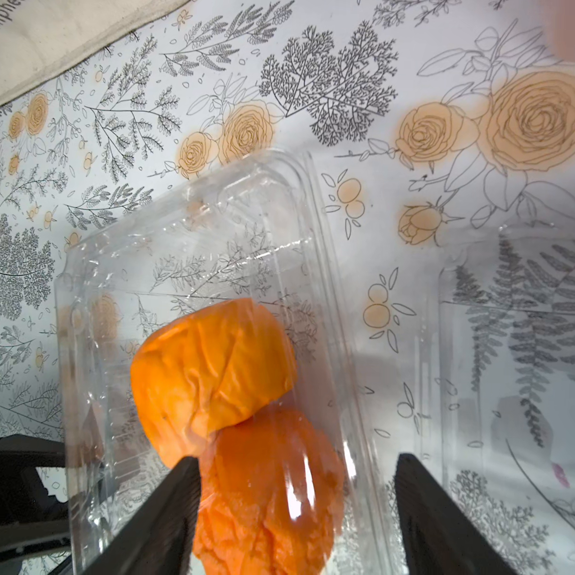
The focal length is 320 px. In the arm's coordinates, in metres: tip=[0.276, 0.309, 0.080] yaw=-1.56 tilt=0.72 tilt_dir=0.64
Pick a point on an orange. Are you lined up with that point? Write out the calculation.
Orange: at (213, 366)
Spot straight below the gripper: (361, 416)
Error right in the image ≈ -0.042 m
Error up in the image ≈ 0.025 m
Image right, in the arm's axes = (cos(yaw), sin(yaw)) = (cos(-1.56), sin(-1.56)) = (0.011, -1.000)
Image up, in the arm's axes = (-sin(yaw), cos(yaw)) = (1.000, 0.011)
Move = error right × image right + error up × image up = -0.042 × (0.011, -1.000) + 0.025 × (1.000, 0.011) = (0.025, 0.042) m
Target = tip + move = (0.276, 0.309) + (0.025, 0.042) = (0.301, 0.351) m
Distance to move = √(0.025² + 0.042²) = 0.049 m
Lined up (within 0.02 m)? 0.049 ≥ 0.02, so no
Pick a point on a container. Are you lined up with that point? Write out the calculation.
Container: at (229, 238)
Spot straight below the gripper: (361, 416)
Error right in the image ≈ -0.080 m
Error up in the image ≈ 0.091 m
Image right, in the arm's axes = (cos(yaw), sin(yaw)) = (cos(-1.56), sin(-1.56)) = (0.011, -1.000)
Image up, in the arm's axes = (-sin(yaw), cos(yaw)) = (1.000, 0.011)
Move = error right × image right + error up × image up = -0.080 × (0.011, -1.000) + 0.091 × (1.000, 0.011) = (0.090, 0.081) m
Target = tip + move = (0.276, 0.309) + (0.090, 0.081) = (0.366, 0.390) m
Distance to move = √(0.090² + 0.081²) = 0.121 m
Lined up (within 0.02 m)? 0.121 ≥ 0.02, so no
